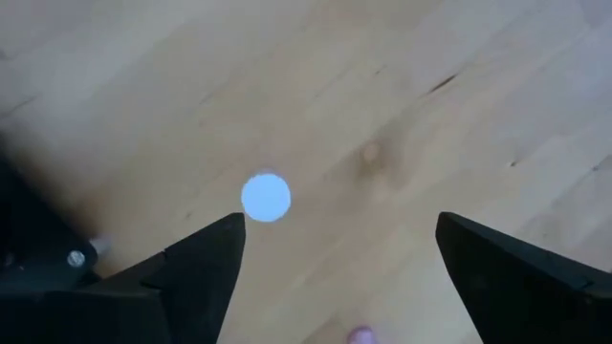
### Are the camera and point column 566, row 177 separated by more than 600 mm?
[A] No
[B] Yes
A

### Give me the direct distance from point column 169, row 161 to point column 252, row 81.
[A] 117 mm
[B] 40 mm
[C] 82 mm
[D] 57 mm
C

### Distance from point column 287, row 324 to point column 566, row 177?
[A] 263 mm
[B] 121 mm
A

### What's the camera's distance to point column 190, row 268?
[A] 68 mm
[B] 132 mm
A

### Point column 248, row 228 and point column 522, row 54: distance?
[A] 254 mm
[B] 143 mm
A

